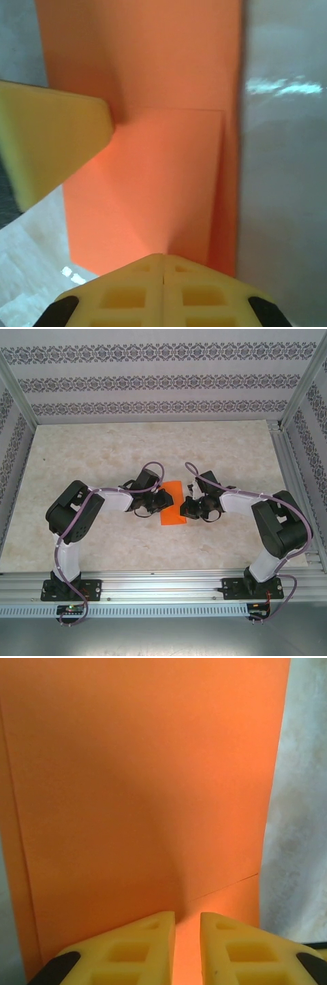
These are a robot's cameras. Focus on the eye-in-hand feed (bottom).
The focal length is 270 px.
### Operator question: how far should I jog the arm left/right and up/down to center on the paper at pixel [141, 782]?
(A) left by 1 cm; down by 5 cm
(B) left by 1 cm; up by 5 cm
B

